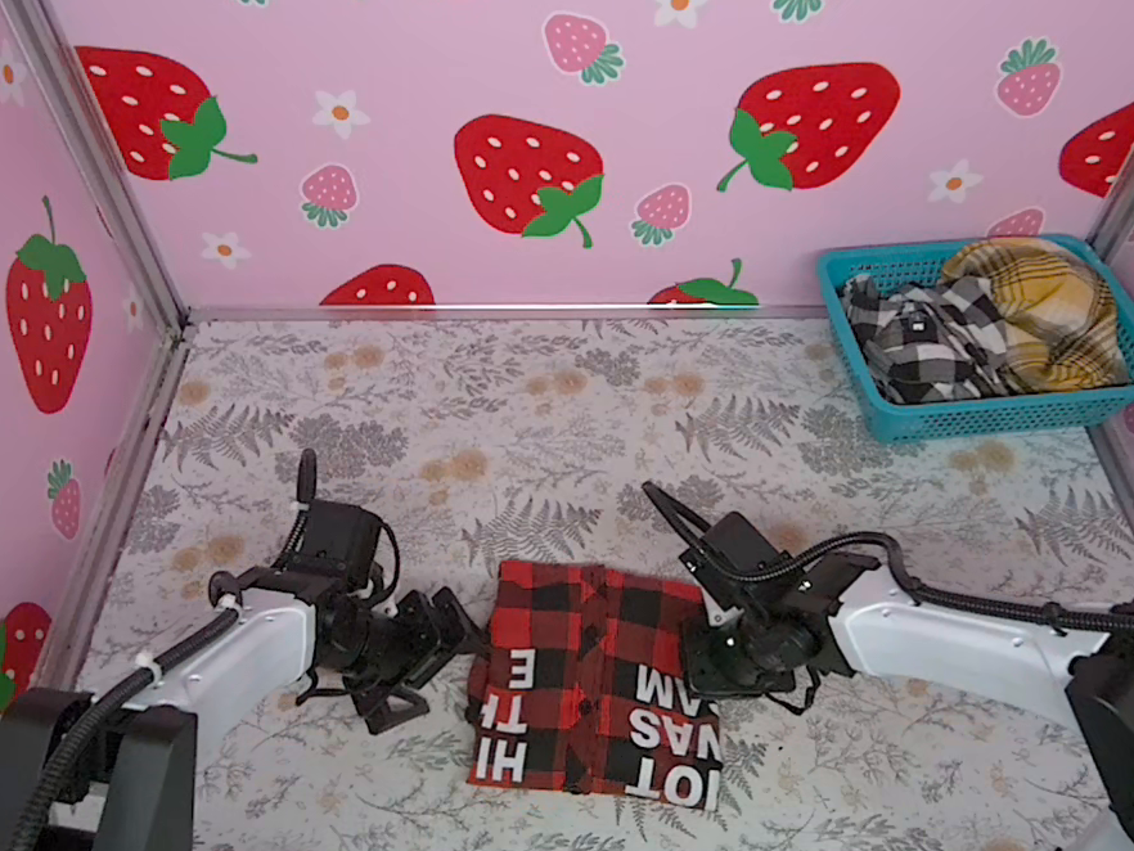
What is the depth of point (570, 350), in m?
1.202
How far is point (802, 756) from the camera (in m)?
0.874
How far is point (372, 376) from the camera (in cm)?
117.2
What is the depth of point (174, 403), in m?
1.145
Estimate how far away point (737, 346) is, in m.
1.206
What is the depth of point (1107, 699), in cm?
46.3
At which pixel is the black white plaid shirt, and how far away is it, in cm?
(921, 347), 106.4 cm
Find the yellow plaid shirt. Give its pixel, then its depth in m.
(1062, 311), 1.081 m
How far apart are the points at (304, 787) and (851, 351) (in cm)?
72.6
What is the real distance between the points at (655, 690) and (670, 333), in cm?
49.8
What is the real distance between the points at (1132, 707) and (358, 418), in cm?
86.5
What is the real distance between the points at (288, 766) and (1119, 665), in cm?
69.7
